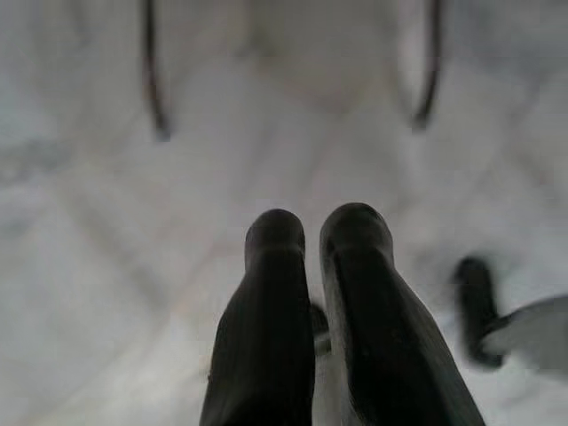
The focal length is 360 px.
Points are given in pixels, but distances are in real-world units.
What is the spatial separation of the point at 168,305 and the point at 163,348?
7.2 cm

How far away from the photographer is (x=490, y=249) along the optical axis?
0.603 m

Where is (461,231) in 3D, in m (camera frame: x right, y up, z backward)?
(0.296, -0.031, -0.604)

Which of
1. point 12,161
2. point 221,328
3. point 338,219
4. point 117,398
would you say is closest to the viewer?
point 221,328

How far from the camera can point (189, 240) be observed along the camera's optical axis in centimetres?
60.8

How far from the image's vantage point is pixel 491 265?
60.2cm

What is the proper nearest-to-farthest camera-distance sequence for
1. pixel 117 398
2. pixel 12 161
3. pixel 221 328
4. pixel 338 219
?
1. pixel 221 328
2. pixel 338 219
3. pixel 117 398
4. pixel 12 161

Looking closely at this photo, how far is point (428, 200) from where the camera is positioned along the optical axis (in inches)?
23.84

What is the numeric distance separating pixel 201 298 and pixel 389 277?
1.893 ft

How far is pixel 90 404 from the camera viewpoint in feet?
1.985

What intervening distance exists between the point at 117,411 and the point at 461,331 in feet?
1.950

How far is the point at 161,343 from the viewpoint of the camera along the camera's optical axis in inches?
23.77

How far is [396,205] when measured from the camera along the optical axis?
606mm

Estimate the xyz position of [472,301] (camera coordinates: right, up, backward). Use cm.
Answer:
(30.7, -14.6, -58.9)

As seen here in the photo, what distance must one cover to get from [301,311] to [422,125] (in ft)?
2.003

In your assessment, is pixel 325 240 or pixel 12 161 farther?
pixel 12 161

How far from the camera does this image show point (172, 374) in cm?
60.2

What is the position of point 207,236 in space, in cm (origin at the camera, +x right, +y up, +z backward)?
(-13.4, -4.0, -60.8)

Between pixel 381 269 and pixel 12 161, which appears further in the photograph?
pixel 12 161

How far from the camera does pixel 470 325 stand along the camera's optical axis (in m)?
0.587

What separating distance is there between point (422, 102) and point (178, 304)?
1.713 feet

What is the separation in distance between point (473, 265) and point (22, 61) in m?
0.998

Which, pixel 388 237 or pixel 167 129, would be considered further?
pixel 167 129
